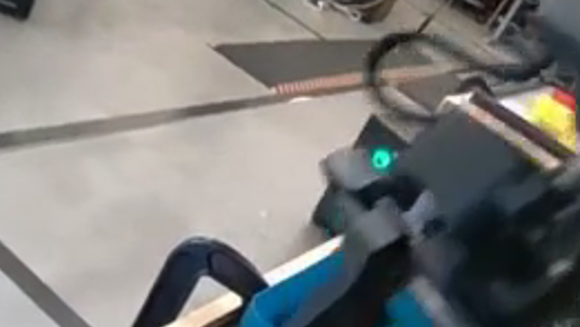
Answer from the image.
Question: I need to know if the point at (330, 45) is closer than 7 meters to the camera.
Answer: yes

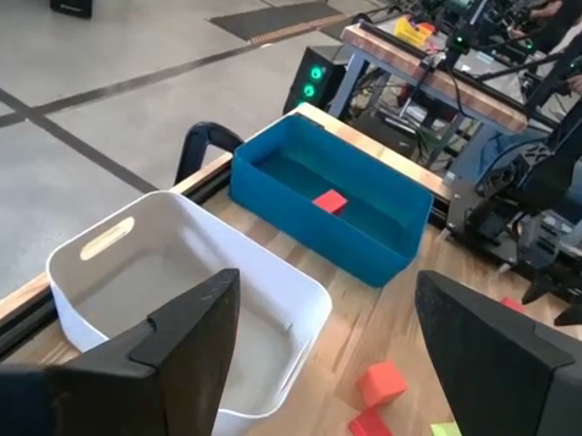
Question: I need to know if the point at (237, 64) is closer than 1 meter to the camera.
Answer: no

